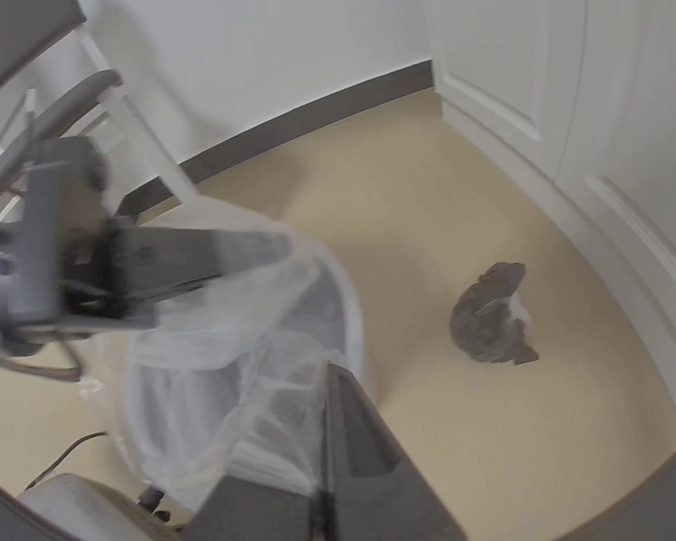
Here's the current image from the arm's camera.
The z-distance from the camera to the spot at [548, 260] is 39.5 cm.
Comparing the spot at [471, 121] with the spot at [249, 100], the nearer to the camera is the spot at [471, 121].
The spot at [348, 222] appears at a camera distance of 55.7 cm.
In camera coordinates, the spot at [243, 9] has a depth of 46.7 cm.
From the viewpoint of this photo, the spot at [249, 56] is 57.2 cm away.
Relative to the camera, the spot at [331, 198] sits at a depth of 61.0 cm.
